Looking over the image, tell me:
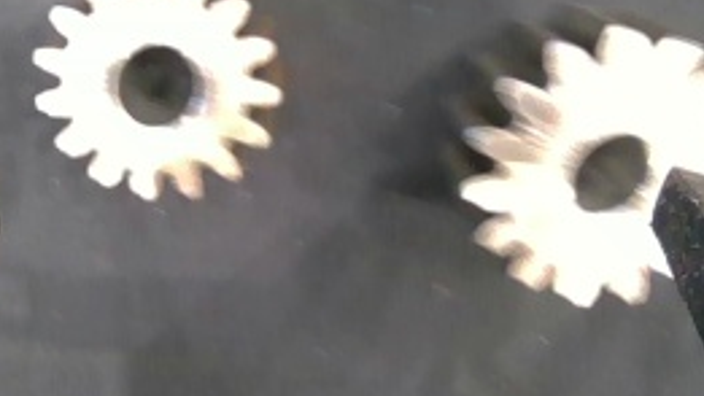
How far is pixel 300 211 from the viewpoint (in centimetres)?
18.7

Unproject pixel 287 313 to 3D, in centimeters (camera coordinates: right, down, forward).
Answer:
(-1.5, 2.6, 19.5)

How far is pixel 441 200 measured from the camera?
0.620ft

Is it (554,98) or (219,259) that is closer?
(554,98)

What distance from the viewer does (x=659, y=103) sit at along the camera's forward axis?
154mm

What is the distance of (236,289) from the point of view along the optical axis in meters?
0.192

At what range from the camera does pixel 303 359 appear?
20.0 centimetres

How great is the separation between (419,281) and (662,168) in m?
0.058

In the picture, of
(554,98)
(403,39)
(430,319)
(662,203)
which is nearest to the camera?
(662,203)

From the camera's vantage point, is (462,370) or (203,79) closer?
(203,79)

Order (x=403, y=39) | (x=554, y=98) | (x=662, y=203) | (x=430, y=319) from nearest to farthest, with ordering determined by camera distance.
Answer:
(x=662, y=203)
(x=554, y=98)
(x=403, y=39)
(x=430, y=319)

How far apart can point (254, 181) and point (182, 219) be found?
18mm

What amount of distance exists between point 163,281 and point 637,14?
0.111 m

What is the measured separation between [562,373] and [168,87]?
11.3 centimetres

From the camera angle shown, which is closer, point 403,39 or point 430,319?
point 403,39

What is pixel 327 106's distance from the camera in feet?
0.589

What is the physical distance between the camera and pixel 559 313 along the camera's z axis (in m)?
0.201

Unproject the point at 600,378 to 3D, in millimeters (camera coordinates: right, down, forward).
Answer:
(56, 42, 208)

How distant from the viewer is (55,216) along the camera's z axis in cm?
18.2

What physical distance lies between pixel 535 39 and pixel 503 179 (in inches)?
1.38

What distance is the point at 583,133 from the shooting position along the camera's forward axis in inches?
6.09

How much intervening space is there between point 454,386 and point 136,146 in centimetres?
9.7

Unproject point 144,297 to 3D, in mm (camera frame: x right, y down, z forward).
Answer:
(-47, 22, 191)
